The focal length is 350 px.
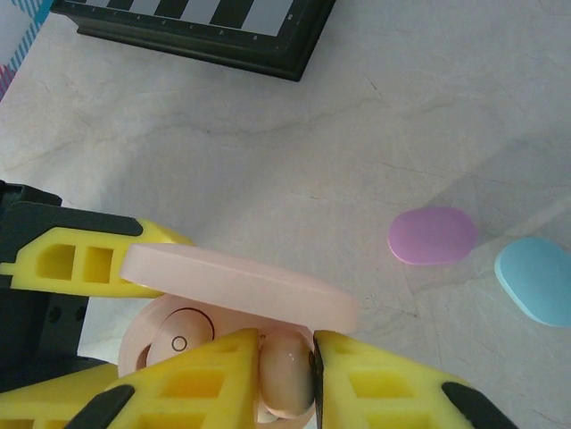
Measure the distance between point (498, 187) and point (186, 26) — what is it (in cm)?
32.9

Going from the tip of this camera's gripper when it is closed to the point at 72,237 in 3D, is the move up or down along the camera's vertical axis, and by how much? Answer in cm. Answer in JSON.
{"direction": "up", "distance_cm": 2.9}

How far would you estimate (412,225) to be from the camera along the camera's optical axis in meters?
0.256

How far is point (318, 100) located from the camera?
334 millimetres

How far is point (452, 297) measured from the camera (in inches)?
10.18

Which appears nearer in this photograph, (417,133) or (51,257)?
(51,257)

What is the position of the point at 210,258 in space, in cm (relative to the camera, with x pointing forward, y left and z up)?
(7.6, 1.5, -0.9)

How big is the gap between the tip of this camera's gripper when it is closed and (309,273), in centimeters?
20.8

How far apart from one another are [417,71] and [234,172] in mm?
191

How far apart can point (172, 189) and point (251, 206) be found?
0.095 metres

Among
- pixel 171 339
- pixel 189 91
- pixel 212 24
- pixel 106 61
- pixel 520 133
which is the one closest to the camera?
pixel 171 339

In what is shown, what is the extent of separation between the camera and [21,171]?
0.462 meters

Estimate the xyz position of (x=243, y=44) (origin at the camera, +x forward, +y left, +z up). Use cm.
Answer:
(32.7, 3.6, 16.1)

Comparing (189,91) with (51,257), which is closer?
(51,257)

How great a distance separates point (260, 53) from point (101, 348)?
0.330 m

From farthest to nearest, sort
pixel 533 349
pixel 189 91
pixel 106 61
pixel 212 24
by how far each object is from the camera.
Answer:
pixel 106 61, pixel 189 91, pixel 212 24, pixel 533 349

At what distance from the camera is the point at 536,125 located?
0.869ft

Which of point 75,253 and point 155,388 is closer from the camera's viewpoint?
point 155,388

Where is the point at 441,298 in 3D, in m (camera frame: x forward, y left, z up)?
(0.261, -0.120, -0.062)

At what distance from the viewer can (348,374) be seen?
0.067 metres

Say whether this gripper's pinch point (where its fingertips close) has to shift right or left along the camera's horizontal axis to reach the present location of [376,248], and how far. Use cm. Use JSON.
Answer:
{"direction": "right", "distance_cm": 7.6}

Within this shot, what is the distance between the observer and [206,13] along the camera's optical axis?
35.3 centimetres

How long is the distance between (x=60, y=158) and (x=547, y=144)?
1.683 ft

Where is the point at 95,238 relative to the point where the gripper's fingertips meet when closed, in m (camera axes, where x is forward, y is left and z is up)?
(0.007, 0.055, 0.029)

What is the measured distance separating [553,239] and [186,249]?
10.62 inches

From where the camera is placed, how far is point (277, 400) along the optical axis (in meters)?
0.082

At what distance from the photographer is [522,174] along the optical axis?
26.1cm
